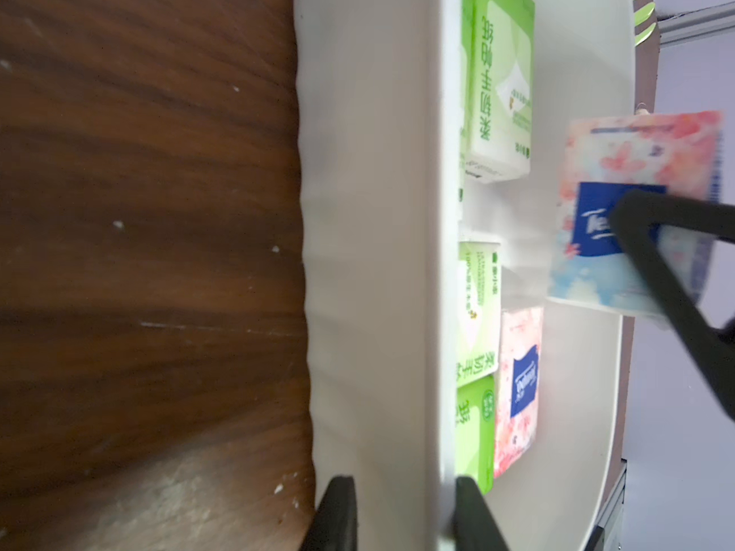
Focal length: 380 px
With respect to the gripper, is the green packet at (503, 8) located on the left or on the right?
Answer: right
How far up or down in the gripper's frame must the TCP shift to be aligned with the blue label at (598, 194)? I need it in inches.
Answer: up: 1.5 in
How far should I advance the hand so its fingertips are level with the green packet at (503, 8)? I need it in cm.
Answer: approx. 11.6 cm
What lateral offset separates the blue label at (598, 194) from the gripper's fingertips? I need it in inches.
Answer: right: 3.1 in
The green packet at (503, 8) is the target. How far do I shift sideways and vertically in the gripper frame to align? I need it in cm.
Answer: right: 3.7 cm; up: 10.4 cm
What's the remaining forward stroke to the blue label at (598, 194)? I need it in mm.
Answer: approx. 95 mm
